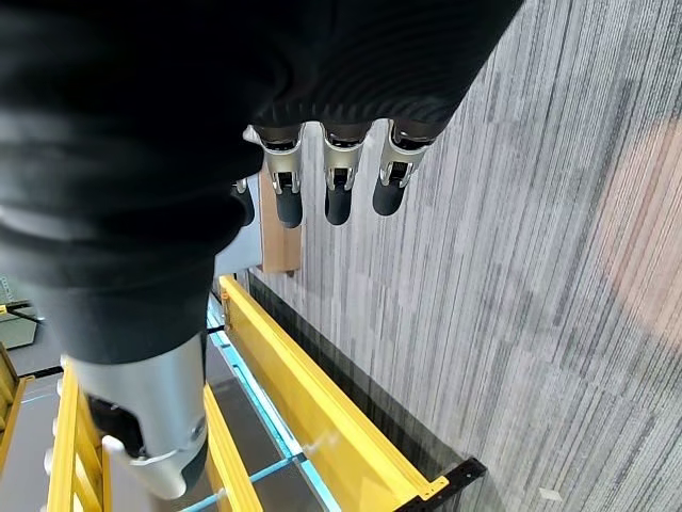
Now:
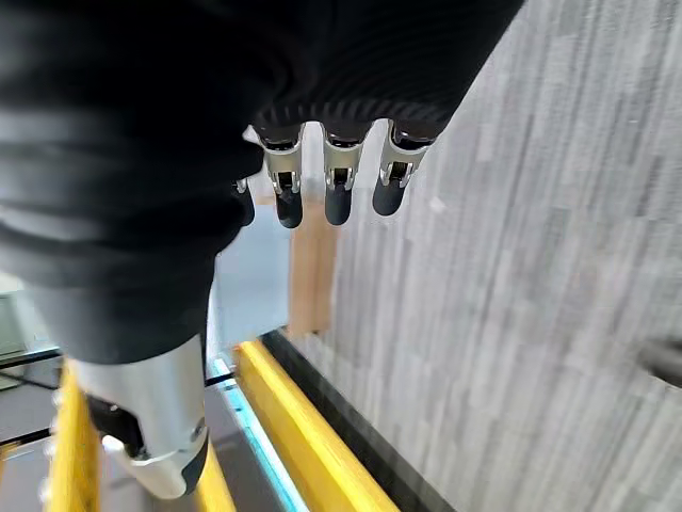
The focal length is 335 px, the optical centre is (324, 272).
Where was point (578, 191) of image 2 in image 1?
hidden
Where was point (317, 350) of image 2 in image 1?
[292, 290]
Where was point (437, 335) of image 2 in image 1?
[376, 253]
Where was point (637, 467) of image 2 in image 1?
[510, 330]
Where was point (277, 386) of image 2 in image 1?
[254, 317]
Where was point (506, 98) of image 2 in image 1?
hidden
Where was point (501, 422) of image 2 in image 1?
[422, 318]
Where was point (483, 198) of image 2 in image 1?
hidden
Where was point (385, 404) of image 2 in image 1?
[345, 327]
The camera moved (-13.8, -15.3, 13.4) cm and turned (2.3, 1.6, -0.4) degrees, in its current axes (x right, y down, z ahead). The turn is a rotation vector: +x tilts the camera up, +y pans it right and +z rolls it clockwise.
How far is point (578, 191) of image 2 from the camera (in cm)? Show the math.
Match in image 1: hidden, so can't triangulate
Estimated depth ≈ 47.7 cm
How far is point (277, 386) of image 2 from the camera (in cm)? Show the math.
Match in image 1: (254, 317)
Lens distortion: small
Corrected for the turn = (254, 317) rotated by (-2.3, -1.6, 0.4) degrees = (243, 331)
Disparity in y = 331 - 386 = -55 px
Pixels from centre = 331 - 272 = 59 px
Depth = (focal length × move down - pixels from centre × move ahead) / disparity = (335 × (-15.3) - 59 × 13.4) / (-55) = (-5125.5 - 790.6) / (-55) = -5916.1 / (-55) = 107.6 cm
